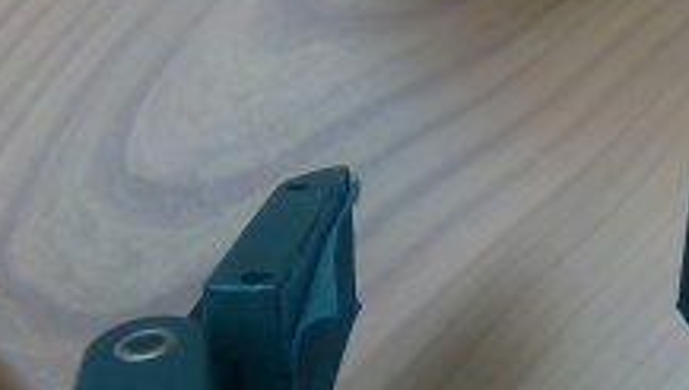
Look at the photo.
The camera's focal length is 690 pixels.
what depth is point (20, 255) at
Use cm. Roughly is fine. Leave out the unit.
15

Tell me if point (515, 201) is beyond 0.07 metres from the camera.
yep

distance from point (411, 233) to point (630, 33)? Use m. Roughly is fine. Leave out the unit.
0.07

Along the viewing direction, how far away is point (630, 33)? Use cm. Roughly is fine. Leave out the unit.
15

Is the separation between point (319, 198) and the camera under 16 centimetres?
yep

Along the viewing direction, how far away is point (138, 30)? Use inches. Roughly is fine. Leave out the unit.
6

